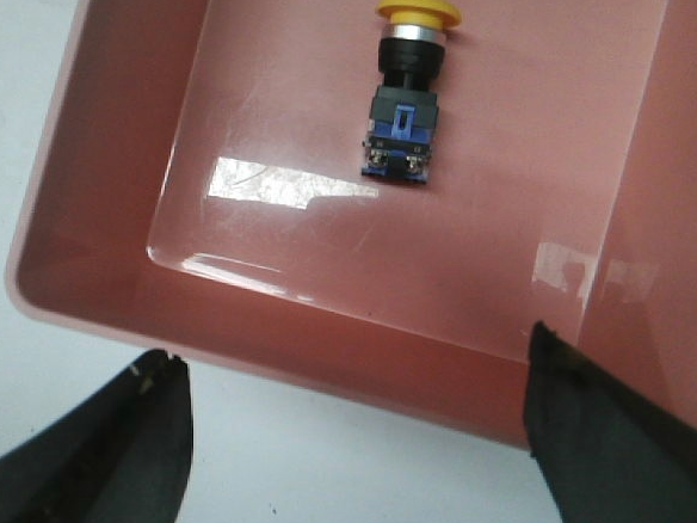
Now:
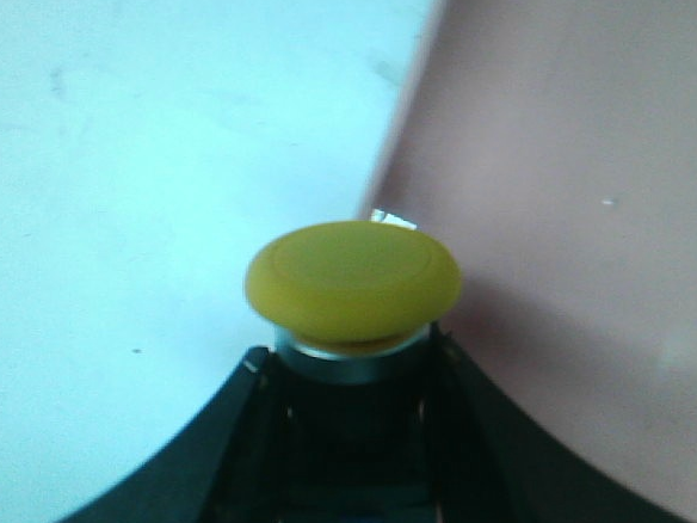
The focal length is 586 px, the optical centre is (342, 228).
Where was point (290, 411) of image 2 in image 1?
on the gripper
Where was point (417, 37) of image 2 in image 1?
out of view
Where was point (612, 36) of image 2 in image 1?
out of view
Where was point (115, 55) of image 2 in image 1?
out of view
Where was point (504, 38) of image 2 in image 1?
out of view
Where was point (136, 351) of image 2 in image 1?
out of view
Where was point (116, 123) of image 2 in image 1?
out of view
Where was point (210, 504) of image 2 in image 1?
on the gripper
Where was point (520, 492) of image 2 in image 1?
on the gripper
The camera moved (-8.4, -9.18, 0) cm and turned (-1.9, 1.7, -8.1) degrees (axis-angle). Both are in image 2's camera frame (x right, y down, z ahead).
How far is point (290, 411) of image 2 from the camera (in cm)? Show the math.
Same point in image 1: it moves with the camera, so can't triangulate
Estimated depth ≈ 10.7 cm
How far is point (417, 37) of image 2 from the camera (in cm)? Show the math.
Same point in image 1: out of view, so can't triangulate
Estimated depth ≈ 28.3 cm
